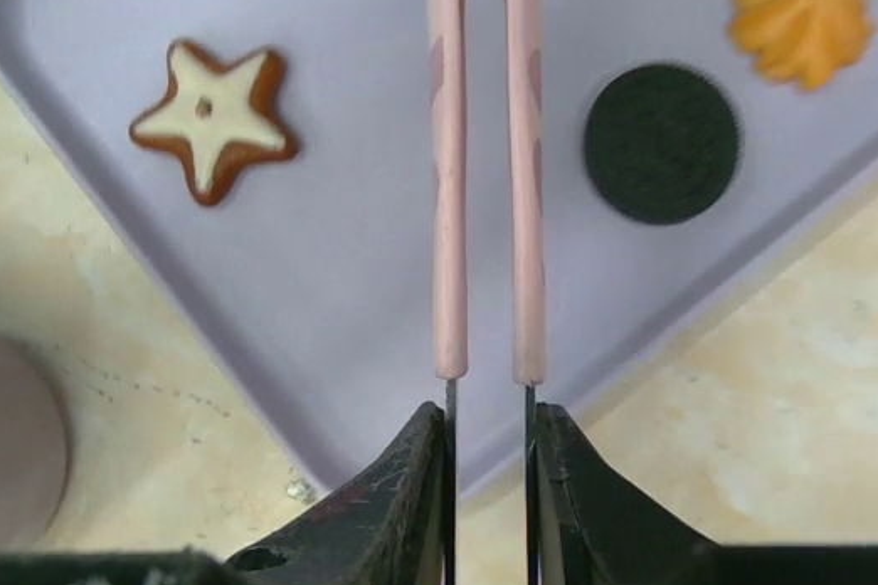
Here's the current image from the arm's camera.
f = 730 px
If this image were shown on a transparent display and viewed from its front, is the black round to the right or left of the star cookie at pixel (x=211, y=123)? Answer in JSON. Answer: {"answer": "right"}
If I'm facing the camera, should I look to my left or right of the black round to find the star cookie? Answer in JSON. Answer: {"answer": "right"}
